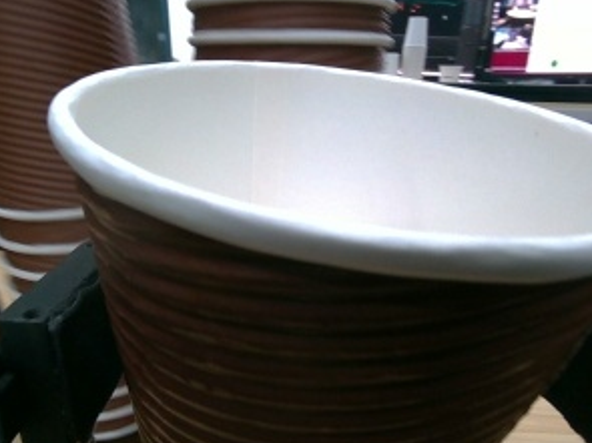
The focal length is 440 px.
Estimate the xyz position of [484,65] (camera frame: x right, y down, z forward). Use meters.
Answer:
(0.749, -0.623, 1.766)

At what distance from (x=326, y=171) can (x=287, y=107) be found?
0.054 feet

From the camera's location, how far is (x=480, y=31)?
1731mm

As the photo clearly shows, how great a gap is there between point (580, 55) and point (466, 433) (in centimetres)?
201.9

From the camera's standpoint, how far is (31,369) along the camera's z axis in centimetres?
6.0

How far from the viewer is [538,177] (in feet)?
0.250

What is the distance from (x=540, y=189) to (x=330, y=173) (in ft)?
0.137

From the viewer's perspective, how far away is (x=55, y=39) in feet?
0.558

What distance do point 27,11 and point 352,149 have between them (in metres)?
0.150

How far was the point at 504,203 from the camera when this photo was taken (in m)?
0.081

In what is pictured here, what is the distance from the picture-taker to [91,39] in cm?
17.8

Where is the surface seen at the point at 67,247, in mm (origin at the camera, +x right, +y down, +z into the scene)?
(-102, 12, 189)

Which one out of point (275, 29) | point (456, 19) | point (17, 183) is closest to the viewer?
point (275, 29)

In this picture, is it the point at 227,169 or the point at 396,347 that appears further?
the point at 227,169

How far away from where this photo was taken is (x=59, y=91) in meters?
0.174

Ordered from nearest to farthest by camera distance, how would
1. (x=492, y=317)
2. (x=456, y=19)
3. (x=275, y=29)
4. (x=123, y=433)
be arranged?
(x=492, y=317), (x=275, y=29), (x=123, y=433), (x=456, y=19)

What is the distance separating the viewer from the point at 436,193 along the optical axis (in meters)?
0.091

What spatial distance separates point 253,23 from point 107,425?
0.689 ft

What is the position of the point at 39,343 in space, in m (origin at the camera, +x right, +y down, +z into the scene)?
(-0.036, 0.017, 0.059)

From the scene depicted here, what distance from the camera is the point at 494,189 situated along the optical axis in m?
0.083

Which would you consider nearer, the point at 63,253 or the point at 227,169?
the point at 227,169

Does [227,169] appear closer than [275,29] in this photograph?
Yes
